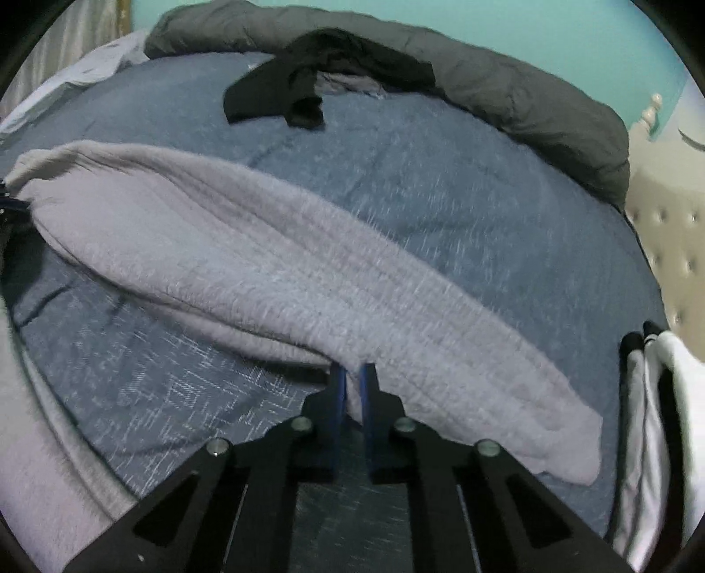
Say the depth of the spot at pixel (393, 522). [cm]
12.1 cm
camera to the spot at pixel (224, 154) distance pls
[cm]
25.0 cm
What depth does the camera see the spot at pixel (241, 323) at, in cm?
14.3 cm
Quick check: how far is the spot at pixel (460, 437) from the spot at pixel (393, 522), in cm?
6.6 cm
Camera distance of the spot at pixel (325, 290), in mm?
177 mm
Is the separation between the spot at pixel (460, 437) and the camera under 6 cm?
No
